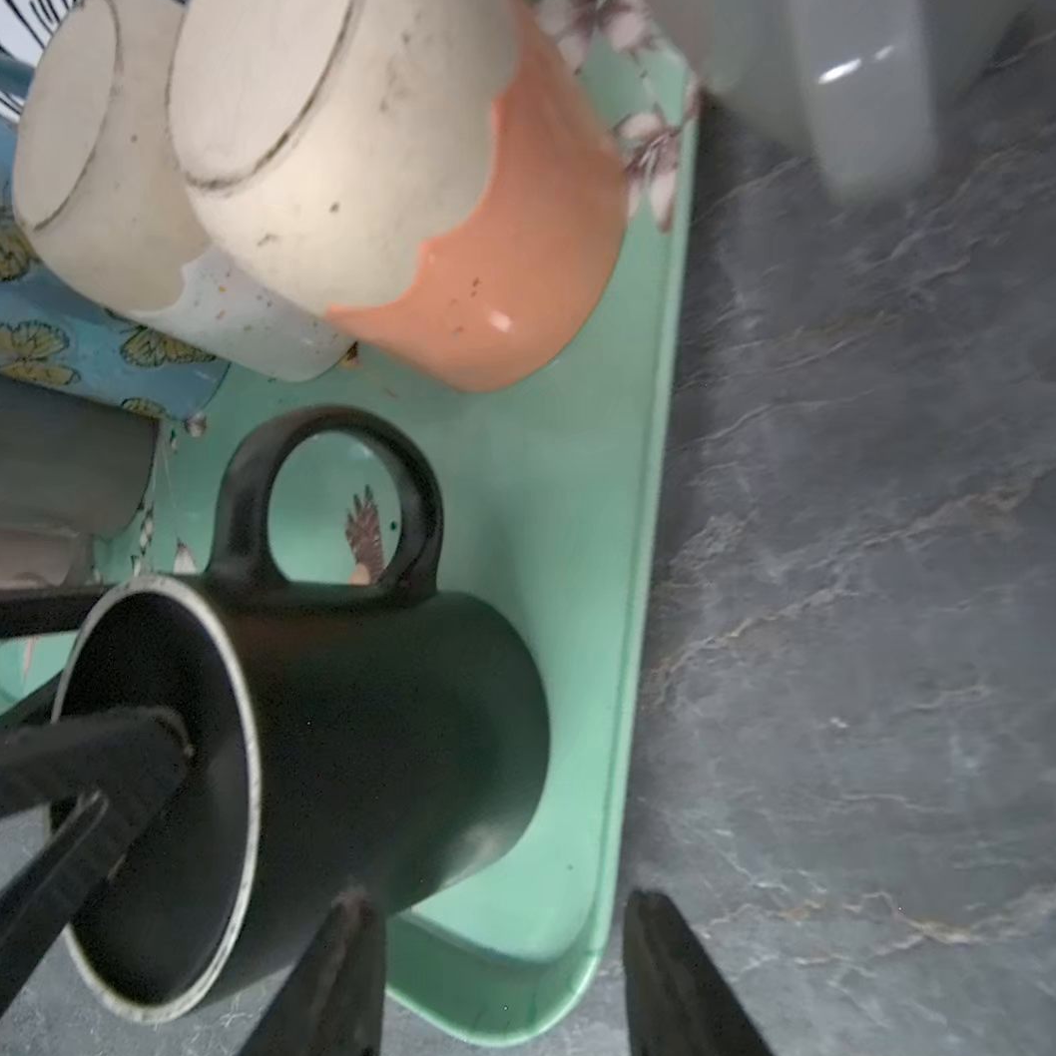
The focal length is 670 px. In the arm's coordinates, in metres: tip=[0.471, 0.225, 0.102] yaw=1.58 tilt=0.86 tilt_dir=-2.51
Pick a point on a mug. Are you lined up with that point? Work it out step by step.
Mug: at (394, 726)
Where the gripper would land if lowered vertically: (705, 828)
Gap right in the image ≈ -0.044 m
Gap up in the image ≈ 0.024 m
Image right, in the arm's axes = (cos(yaw), sin(yaw)) = (cos(1.58), sin(1.58)) = (-0.009, 1.000)
Image up, in the arm's axes = (-sin(yaw), cos(yaw)) = (-1.000, -0.009)
Move = gap right * image right + gap up * image up = -0.044 * (-0.009, 1.000) + 0.024 * (-1.000, -0.009) = (-0.024, -0.044) m
Target = tip + move = (0.471, 0.225) + (-0.024, -0.044) = (0.447, 0.181) m
Distance to move = sqrt((-0.024)^2 + (-0.044)^2) = 0.050 m
Lined up (within 0.02 m)? 0.050 >= 0.02, so no
